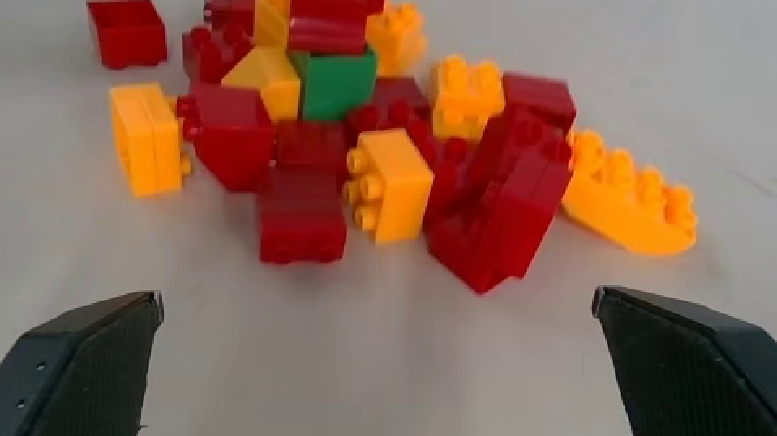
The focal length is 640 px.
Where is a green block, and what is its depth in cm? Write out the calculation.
Position in the image: (334, 83)
Opposite edges: (302, 87), (373, 81)
Span in pixels = sqrt((373 - 302)^2 + (87 - 81)^2) = 71 px
Actual span: about 3.1 cm
Depth = focal length * actual span / span in pixels = 640 * 3.1 / 71 = 27.9 cm
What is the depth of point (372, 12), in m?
0.312
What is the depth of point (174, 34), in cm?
33.9
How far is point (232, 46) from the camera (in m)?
0.301
